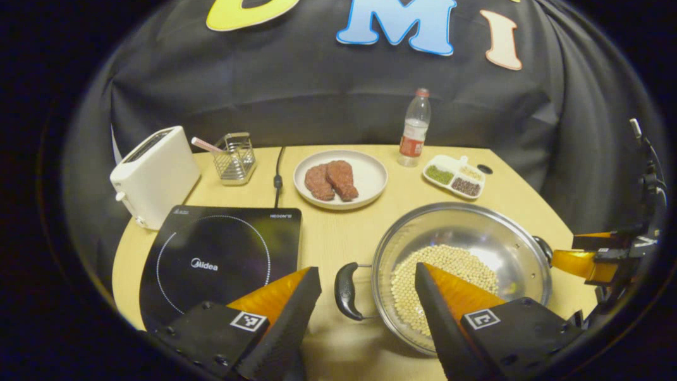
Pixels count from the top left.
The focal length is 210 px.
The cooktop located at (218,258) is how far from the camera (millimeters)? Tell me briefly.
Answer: It's about 244 mm away.
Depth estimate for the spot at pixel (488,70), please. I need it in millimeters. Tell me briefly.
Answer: About 400 mm from the camera.
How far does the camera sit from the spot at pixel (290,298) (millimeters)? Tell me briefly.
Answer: It's roughly 102 mm from the lens.
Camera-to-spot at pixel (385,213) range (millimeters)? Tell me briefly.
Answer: Estimated at 395 mm.
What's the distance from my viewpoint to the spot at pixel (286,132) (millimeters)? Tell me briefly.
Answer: The camera is 585 mm from the spot at pixel (286,132).
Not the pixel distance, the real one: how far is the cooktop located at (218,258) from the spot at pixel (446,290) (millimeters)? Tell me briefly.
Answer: Roughly 287 mm in a straight line.
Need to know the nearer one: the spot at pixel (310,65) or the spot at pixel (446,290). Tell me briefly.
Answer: The spot at pixel (446,290) is closer.
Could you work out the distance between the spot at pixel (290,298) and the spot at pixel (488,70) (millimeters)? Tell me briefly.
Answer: Roughly 774 mm in a straight line.
